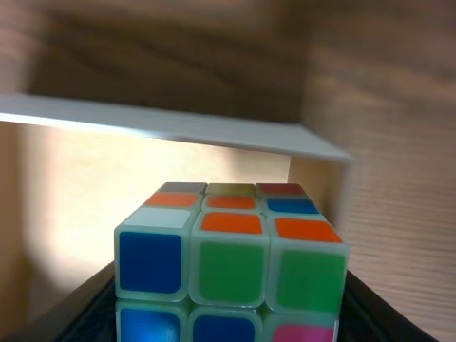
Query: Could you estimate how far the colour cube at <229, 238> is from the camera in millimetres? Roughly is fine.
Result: 72 millimetres
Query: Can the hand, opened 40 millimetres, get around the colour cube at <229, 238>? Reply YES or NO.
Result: YES
